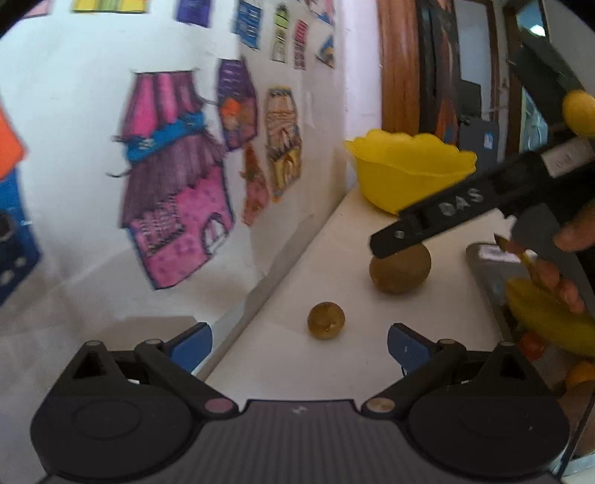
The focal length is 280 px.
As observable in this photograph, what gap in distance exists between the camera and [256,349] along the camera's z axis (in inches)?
7.69

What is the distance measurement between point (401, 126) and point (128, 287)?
20.46 inches

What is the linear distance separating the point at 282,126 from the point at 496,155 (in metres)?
1.916

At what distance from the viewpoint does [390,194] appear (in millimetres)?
374

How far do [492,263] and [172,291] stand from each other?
343 mm

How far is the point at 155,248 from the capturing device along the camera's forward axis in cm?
12.0

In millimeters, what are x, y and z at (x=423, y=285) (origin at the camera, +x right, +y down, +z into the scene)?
(124, 27, 259)

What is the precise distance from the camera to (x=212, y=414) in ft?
0.175

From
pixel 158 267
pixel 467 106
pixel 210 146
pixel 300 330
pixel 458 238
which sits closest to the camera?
pixel 158 267

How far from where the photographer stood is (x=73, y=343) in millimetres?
77

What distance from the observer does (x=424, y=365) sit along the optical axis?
0.077 meters

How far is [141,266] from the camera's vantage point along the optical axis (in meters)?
0.113

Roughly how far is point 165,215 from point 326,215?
30.1 cm

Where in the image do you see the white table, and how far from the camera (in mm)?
[282, 357], 189 mm

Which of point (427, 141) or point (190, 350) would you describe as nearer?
point (190, 350)

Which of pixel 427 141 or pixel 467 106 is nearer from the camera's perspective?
pixel 427 141

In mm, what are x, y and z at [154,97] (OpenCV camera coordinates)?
(-68, -75, 100)

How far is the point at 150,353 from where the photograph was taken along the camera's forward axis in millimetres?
83
